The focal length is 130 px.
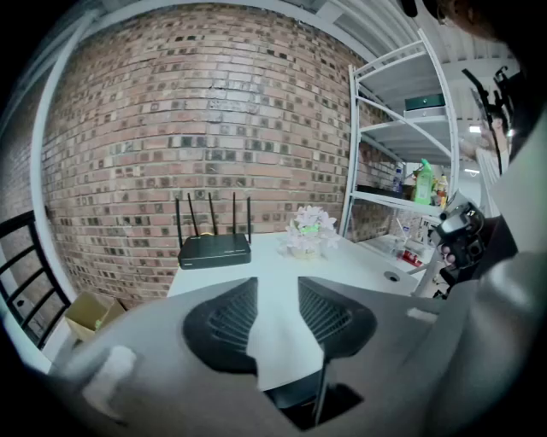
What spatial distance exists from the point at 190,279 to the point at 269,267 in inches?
10.32

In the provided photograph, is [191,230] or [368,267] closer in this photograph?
[368,267]

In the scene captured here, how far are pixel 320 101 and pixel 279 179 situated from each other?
0.564 meters

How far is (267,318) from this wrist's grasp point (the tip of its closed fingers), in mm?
232

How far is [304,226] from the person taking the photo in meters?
0.428

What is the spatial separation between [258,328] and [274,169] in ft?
2.096

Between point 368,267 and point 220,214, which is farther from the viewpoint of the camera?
point 220,214

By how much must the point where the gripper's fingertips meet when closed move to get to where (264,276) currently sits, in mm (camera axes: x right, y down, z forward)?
(-43, 144, 275)

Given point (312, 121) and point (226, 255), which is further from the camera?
point (312, 121)

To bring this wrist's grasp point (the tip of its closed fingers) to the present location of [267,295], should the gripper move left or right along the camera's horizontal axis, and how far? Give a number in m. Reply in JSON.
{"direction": "left", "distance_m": 0.029}

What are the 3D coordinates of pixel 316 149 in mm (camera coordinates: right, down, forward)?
(240, -383, 688)

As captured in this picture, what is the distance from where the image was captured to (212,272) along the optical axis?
37.4cm

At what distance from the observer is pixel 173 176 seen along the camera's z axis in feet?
1.608

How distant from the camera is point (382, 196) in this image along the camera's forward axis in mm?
587

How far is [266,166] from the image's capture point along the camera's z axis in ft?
2.053

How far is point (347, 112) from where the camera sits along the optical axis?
0.684m

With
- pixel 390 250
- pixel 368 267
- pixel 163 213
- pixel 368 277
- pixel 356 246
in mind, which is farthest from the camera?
pixel 390 250

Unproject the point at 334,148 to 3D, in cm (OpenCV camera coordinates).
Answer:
(37.5, -42.2, 72.6)

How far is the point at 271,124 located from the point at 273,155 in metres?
0.166

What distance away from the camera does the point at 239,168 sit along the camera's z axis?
586 millimetres

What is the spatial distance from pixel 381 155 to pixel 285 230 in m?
1.084

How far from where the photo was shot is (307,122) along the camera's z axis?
2.049ft

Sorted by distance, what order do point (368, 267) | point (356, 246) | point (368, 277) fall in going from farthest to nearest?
point (356, 246) → point (368, 267) → point (368, 277)

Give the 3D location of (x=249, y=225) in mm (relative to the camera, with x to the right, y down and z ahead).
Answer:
(-108, 45, 534)

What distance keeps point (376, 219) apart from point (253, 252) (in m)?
1.223

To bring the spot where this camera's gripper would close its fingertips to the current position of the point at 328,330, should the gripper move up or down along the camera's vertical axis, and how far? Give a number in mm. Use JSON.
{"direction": "down", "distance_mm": 26}

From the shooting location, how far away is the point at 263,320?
243 mm
